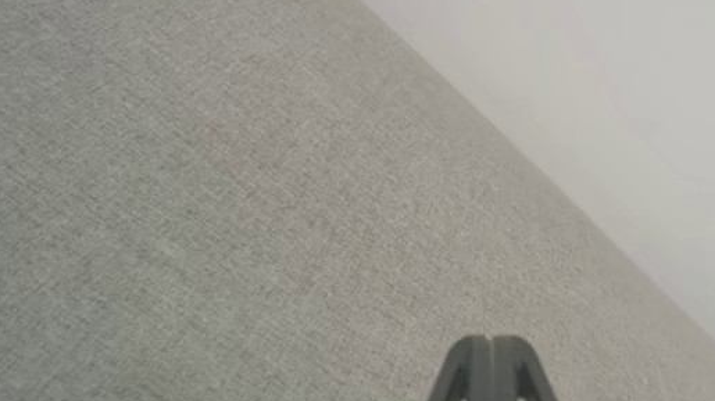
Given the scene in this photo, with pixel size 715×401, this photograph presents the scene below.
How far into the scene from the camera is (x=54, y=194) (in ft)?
0.744

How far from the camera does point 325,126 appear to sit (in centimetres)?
33.2

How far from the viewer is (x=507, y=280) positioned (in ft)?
1.086

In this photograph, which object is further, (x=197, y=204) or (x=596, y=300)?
(x=596, y=300)

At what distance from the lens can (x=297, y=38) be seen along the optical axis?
37.7cm

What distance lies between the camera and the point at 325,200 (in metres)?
0.294

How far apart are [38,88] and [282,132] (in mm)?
93

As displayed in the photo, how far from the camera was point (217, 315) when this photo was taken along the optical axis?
228 millimetres

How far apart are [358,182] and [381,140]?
0.149ft

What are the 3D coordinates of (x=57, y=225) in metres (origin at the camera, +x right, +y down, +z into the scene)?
(-0.086, 0.008, 0.221)

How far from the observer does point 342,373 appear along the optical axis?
23.9 centimetres

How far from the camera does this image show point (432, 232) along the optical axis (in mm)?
323

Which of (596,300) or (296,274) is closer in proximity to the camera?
(296,274)

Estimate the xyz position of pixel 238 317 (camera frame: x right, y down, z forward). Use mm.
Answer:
(-38, 39, 233)

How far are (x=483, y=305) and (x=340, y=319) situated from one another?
0.080 metres

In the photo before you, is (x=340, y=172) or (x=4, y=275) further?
(x=340, y=172)

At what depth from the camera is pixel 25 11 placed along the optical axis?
0.275 meters

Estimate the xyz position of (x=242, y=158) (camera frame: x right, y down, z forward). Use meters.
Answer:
(-0.043, -0.016, 0.283)

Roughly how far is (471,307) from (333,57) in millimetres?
165

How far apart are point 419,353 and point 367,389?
0.104 feet

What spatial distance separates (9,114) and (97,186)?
3.4 centimetres
